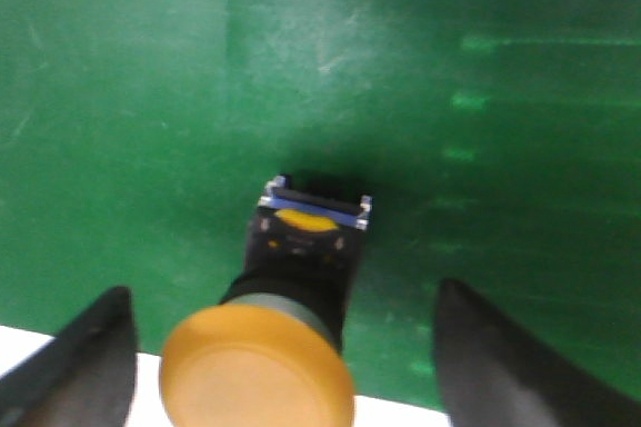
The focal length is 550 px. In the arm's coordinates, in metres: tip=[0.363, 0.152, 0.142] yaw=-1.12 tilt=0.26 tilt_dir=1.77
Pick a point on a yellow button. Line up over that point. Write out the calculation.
Yellow button: at (254, 384)
Going straight down, the gripper lands at: (296, 326)
Offset right in the picture ≈ -0.004 m
Offset up in the picture ≈ -0.002 m
Picture right, in the arm's axes = (cos(yaw), sin(yaw)) = (cos(-1.12), sin(-1.12)) = (0.436, -0.900)
Picture up, in the arm's axes = (-sin(yaw), cos(yaw)) = (0.900, 0.436)
Move = offset right × picture right + offset up × picture up = -0.004 × (0.436, -0.900) + (-0.002) × (0.900, 0.436) = (-0.004, 0.003) m
Target = tip + move = (0.363, 0.152) + (-0.004, 0.003) = (0.359, 0.155) m
Distance to move = √((-0.004)² + 0.003²) = 0.005 m
Lined up to begin with (within 0.02 m)? 0.005 < 0.02, so yes
